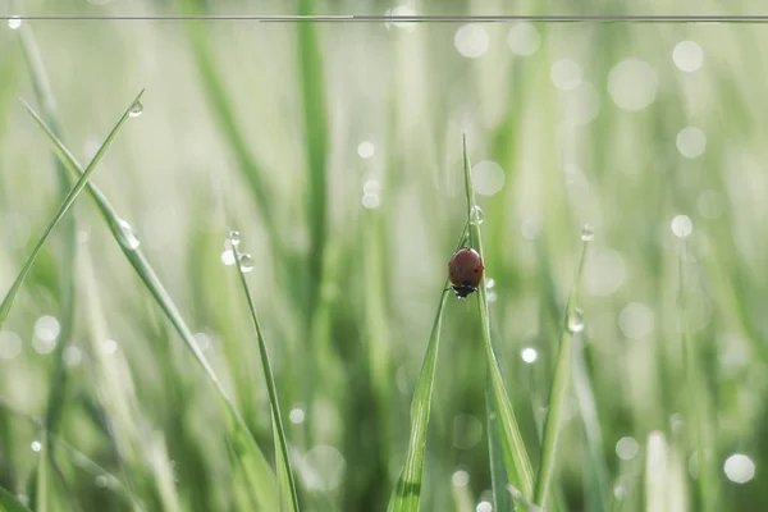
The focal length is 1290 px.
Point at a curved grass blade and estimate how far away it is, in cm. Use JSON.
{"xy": [69, 238], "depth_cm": 18.3}
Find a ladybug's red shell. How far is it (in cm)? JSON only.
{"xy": [465, 272], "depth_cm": 16.6}
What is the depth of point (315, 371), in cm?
19.8
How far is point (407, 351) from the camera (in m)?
0.215
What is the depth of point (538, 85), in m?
0.236
